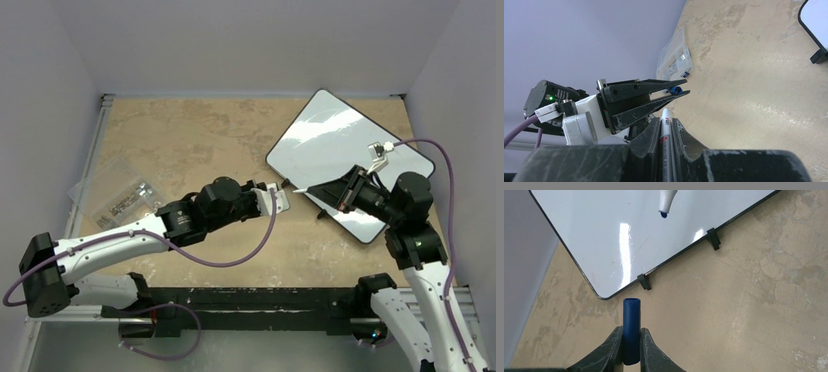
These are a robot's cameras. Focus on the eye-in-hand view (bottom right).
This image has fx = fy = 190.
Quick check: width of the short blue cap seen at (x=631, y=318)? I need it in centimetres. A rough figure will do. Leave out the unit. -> 1
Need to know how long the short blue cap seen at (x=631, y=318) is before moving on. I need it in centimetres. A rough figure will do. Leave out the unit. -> 4
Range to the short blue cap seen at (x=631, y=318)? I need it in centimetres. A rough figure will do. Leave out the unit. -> 12
